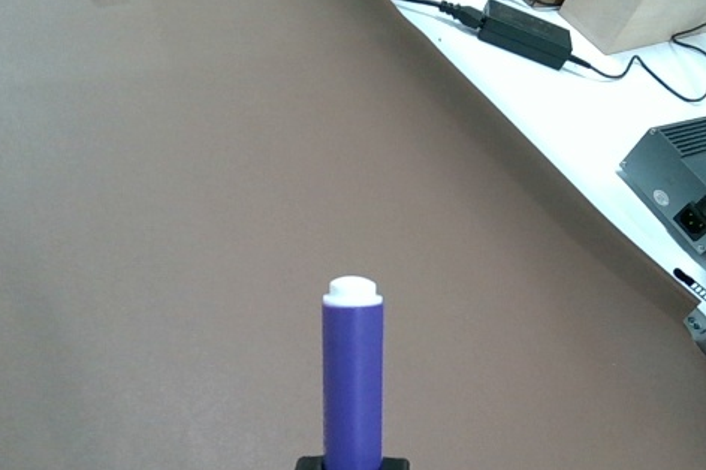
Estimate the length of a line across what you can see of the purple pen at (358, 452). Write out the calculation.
True span ≈ 1.5 cm
Endpoints: (323, 452), (382, 452)
Apparent span = 382 - 323 = 59 px
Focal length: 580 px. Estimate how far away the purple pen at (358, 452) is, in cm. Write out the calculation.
Depth = focal length * true span / apparent span = 580 * 1.5 / 59 = 14.7 cm
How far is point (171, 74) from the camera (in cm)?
44.3
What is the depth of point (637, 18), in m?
0.69
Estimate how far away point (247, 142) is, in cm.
42.6
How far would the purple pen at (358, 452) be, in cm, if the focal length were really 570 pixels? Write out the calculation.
Depth = focal length * true span / apparent span = 570 * 1.5 / 59 = 14.5 cm
